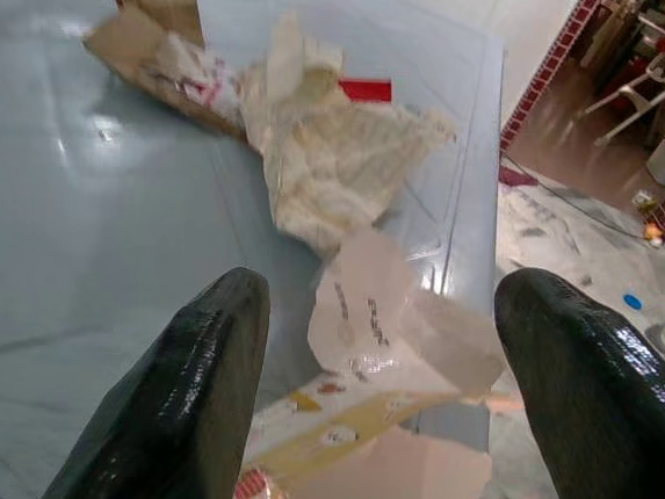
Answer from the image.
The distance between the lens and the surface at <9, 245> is 16 cm.
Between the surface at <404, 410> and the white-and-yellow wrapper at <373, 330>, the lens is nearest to the surface at <404, 410>.
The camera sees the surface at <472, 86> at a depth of 49 cm.
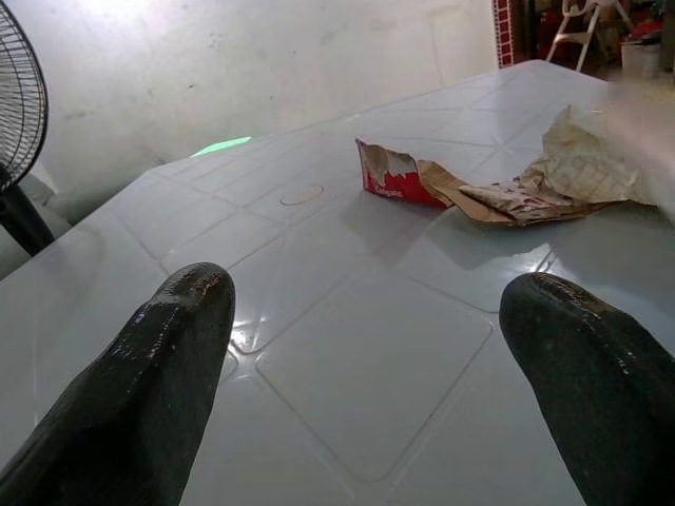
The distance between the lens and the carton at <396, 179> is 37 cm.
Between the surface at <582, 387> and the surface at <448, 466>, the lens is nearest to the surface at <582, 387>.
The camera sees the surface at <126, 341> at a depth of 7 cm.
